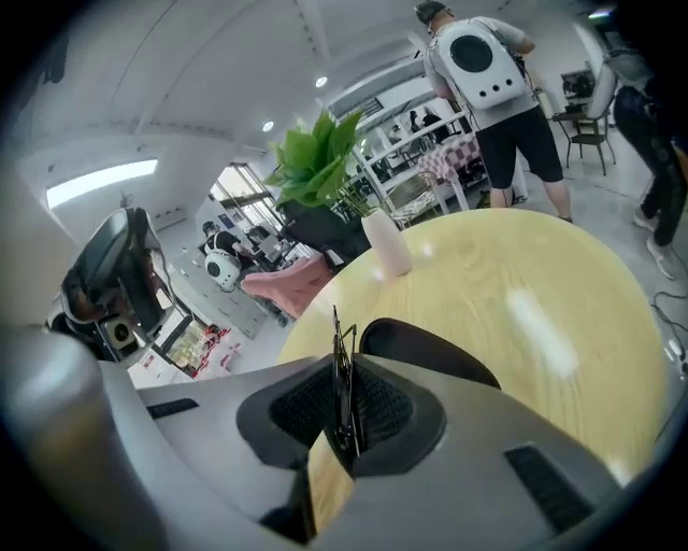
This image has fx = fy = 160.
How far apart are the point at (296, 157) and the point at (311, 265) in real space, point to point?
121.4 cm
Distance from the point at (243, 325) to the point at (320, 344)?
277.1 cm
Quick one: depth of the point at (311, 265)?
137.0 cm
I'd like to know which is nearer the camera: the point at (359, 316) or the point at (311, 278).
The point at (359, 316)
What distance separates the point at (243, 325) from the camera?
240.2 cm
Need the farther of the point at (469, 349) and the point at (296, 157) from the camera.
The point at (296, 157)
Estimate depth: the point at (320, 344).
28.8 cm
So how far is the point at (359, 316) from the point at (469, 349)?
17.9 cm
